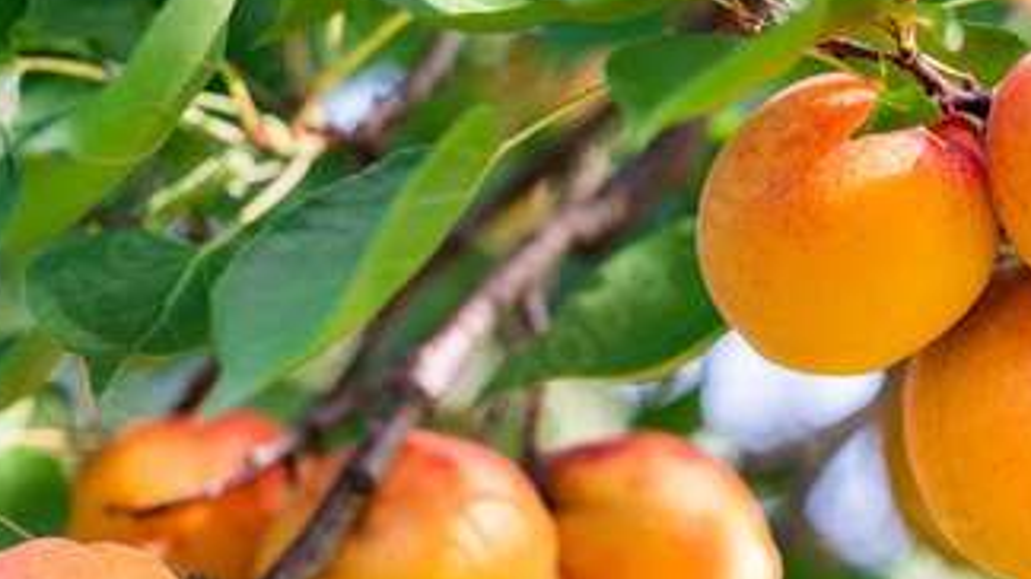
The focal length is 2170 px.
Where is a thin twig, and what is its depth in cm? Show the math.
Location: (921, 74)
Endpoints: (822, 42), (991, 106)
Size in the image = sqrt((991 - 822)^2 + (106 - 42)^2) = 181 px
Actual size: about 2.8 cm
Distance from the camera = focal length * actual size / size in the image = 2170 * 2.8 / 181 = 33.6 cm
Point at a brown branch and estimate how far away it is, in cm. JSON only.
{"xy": [447, 367], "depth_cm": 40.6}
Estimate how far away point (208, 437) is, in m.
0.43
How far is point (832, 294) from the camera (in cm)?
30.9
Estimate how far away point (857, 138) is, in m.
0.31
